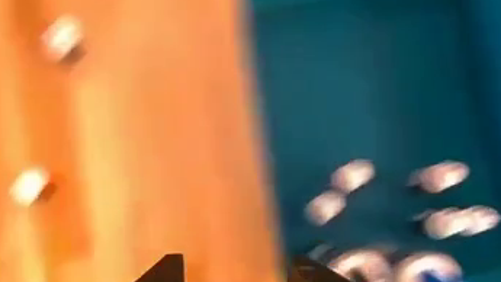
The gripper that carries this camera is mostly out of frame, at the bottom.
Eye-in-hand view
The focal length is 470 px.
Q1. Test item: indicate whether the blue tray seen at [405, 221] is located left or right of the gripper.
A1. right

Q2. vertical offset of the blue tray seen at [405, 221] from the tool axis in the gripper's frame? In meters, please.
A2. down: 0.088 meters

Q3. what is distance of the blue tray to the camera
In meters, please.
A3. 0.351 meters

